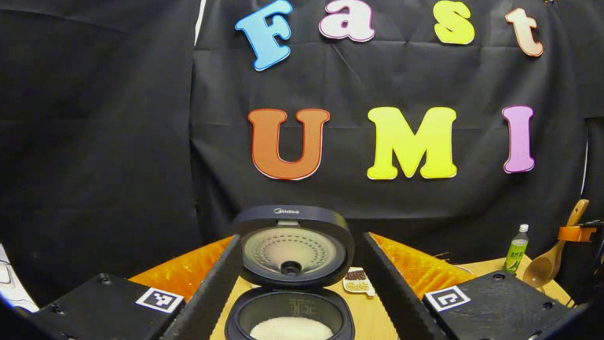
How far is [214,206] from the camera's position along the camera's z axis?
103.8cm

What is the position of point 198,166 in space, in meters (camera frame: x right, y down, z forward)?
(-0.445, -0.003, 1.019)

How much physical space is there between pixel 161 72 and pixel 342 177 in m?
0.84

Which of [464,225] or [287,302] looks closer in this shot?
[287,302]

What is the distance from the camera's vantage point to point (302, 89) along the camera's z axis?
3.024 feet

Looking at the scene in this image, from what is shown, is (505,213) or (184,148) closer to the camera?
(505,213)

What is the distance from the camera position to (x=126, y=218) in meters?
0.73

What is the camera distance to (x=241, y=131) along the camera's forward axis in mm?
987

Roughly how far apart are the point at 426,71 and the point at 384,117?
0.863ft

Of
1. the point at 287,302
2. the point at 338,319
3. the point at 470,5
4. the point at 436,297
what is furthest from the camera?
the point at 470,5

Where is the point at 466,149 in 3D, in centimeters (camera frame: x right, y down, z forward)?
(60.3, -6.1, 78.1)

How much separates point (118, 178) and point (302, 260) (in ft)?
2.27

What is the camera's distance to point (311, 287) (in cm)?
46.5

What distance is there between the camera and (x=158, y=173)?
855 millimetres

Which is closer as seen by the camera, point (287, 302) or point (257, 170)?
point (287, 302)

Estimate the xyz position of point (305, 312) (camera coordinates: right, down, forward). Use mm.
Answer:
(4, 357, 463)

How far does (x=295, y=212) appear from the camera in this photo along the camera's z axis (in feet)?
1.24

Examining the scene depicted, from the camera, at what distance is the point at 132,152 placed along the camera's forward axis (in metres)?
0.75

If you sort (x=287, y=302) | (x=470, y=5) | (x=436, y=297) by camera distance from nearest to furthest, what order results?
(x=436, y=297), (x=287, y=302), (x=470, y=5)

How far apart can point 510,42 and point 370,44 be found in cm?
64.3

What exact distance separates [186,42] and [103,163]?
67.1 centimetres

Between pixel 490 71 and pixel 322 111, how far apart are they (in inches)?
28.04

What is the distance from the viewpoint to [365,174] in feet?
2.93
